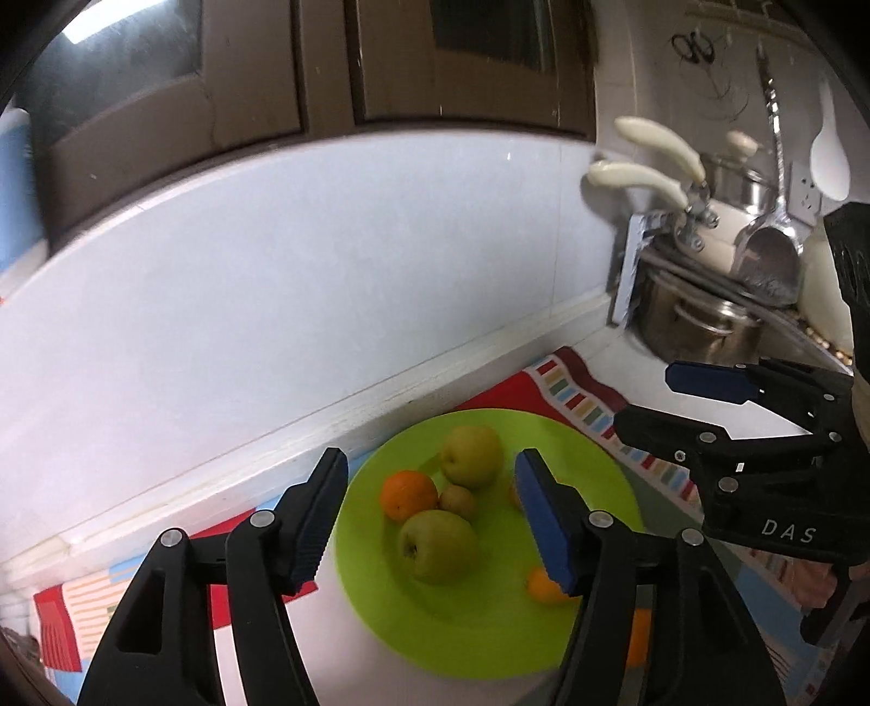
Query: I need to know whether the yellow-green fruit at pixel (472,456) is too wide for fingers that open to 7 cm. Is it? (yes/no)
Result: No.
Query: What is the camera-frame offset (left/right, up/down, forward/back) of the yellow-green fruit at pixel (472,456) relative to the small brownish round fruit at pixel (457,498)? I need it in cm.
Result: right 1.2, then up 2.7, then forward 1.4
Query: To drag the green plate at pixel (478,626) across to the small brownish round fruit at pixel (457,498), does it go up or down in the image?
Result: up
